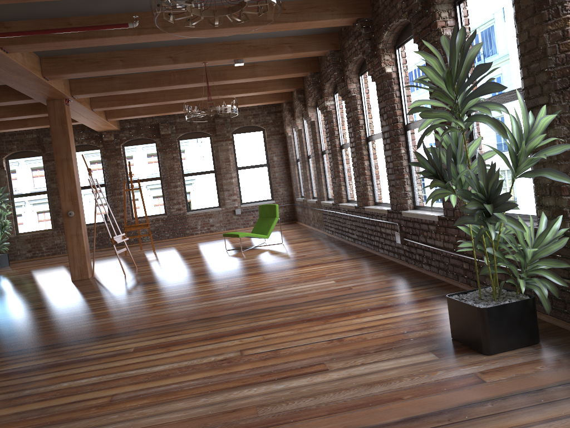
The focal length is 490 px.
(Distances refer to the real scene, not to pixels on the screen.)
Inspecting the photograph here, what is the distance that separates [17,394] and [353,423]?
2.47 m

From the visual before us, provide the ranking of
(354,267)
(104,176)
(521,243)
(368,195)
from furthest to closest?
(104,176)
(368,195)
(354,267)
(521,243)

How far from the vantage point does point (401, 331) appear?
3.77m

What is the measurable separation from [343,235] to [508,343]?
5.88 meters

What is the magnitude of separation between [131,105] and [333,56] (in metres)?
4.51

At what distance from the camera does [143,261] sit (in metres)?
9.73

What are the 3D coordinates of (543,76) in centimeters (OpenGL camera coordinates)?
(174, 77, -332)

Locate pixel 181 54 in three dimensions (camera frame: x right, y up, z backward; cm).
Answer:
(-151, 199, -720)

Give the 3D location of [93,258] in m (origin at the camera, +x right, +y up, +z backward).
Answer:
(-3.34, -1.17, -8.61)

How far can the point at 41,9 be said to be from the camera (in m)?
5.26

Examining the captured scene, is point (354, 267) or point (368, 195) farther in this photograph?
point (368, 195)

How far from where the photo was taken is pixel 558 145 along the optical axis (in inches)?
119

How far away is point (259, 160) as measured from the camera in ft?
45.6

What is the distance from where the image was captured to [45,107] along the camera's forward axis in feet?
31.7

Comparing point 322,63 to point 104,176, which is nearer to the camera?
point 322,63

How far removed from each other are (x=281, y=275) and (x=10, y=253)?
9357 mm

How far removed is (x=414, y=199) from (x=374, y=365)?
320cm

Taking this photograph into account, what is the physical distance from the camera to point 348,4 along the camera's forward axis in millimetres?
6071

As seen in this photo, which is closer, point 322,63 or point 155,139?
point 322,63

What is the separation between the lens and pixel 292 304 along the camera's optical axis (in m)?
5.02

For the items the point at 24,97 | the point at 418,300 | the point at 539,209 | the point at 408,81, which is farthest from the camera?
the point at 24,97

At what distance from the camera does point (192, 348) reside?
13.2 feet

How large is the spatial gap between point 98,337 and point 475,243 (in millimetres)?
3557
